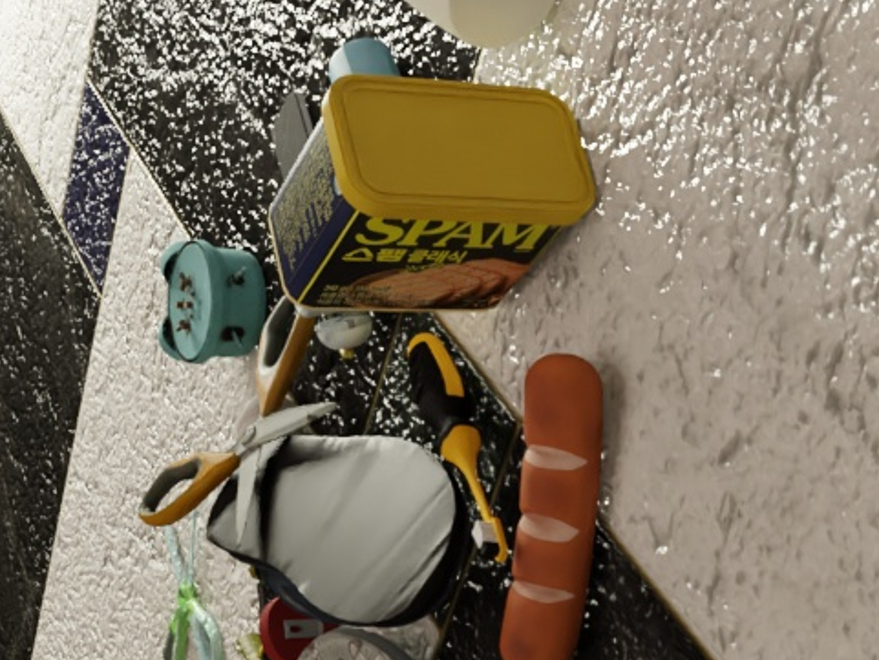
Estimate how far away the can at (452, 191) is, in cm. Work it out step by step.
Opposite edges: (274, 197), (597, 197)
True size across the line of sight ≈ 16.4 cm
Apparent size = 597 − 274 = 323 px
Focal length ≈ 1680 px
Depth = focal length × true size ÷ apparent size = 1680 × 16.4 ÷ 323 = 85.3 cm
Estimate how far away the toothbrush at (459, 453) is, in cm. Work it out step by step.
Opposite edges: (419, 332), (495, 560)
True size across the line of sight ≈ 12.9 cm
Apparent size = √((495 − 419)² + (560 − 332)²) = 240 px
Depth = focal length × true size ÷ apparent size = 1680 × 12.9 ÷ 240 = 90.3 cm
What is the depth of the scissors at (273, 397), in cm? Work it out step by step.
Opposite edges: (314, 311), (157, 527)
True size across the line of sight ≈ 17.2 cm
Apparent size = √((314 − 157)² + (527 − 311)²) = 267 px
Depth = focal length × true size ÷ apparent size = 1680 × 17.2 ÷ 267 = 108.2 cm
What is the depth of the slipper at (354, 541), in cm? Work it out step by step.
Opposite edges: (205, 533), (467, 533)
True size across the line of sight ≈ 15.4 cm
Apparent size = 467 − 205 = 262 px
Depth = focal length × true size ÷ apparent size = 1680 × 15.4 ÷ 262 = 98.7 cm
